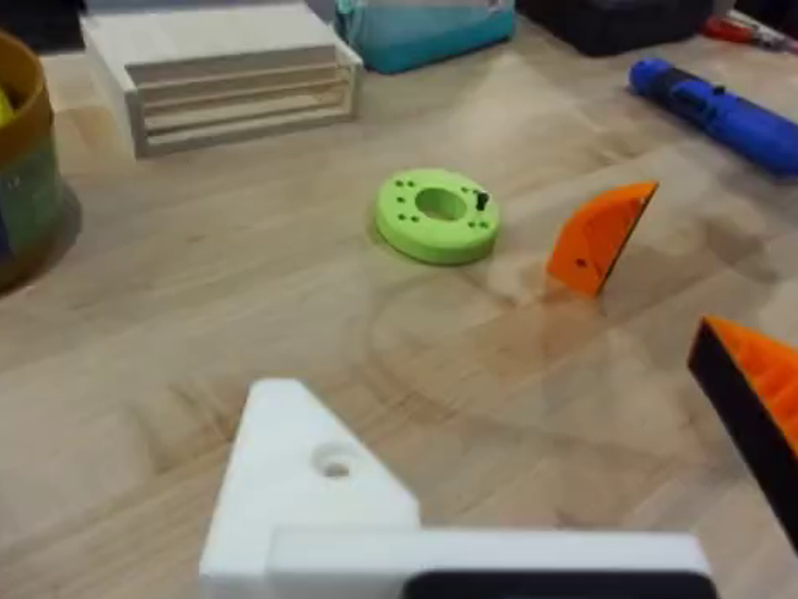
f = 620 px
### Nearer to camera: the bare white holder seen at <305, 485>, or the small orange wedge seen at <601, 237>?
the bare white holder

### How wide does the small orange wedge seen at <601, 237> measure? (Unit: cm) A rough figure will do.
4cm

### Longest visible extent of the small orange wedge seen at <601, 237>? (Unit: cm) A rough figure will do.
8cm

